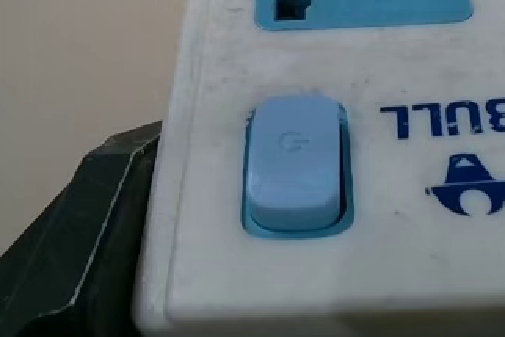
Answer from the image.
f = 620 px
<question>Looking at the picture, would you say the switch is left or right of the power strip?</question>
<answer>left</answer>
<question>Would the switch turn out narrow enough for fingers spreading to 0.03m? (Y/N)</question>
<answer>Y.</answer>
